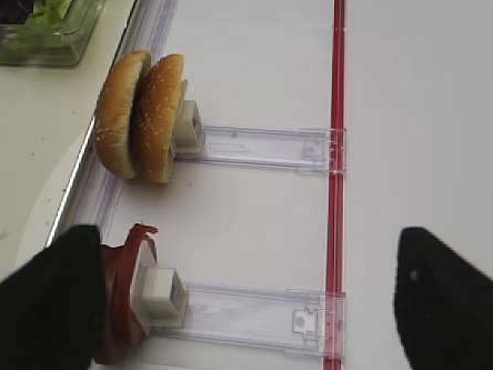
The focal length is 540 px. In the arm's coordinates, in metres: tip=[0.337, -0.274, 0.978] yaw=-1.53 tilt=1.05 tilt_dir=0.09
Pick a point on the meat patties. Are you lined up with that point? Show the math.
Meat patties: pixel (120, 295)
Going straight down, the gripper lands: below the image
Gap right in the image ≈ -0.083 m
Gap up in the image ≈ 0.057 m
Image right, in the arm's axes = (cos(yaw), sin(yaw)) = (cos(-1.53), sin(-1.53)) = (0.041, -0.999)
Image up, in the arm's axes = (-sin(yaw), cos(yaw)) = (0.999, 0.041)
Move = gap right × image right + gap up × image up = -0.083 × (0.041, -0.999) + 0.057 × (0.999, 0.041) = (0.054, 0.085) m
Goal = tip + move = (0.337, -0.274) + (0.054, 0.085) = (0.391, -0.189) m
Length of the move = √(0.054² + 0.085²) = 0.101 m
Lined up (within 0.02 m)? 0.101 ≥ 0.02, so no
